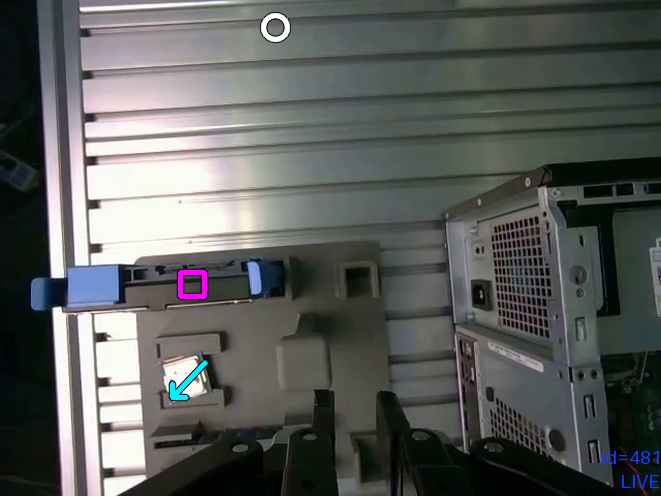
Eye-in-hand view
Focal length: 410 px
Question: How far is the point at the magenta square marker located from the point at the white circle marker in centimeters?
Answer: 28.1 cm

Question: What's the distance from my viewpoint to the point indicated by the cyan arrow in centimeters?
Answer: 34.1 cm

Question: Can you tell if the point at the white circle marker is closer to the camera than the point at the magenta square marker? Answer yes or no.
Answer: No

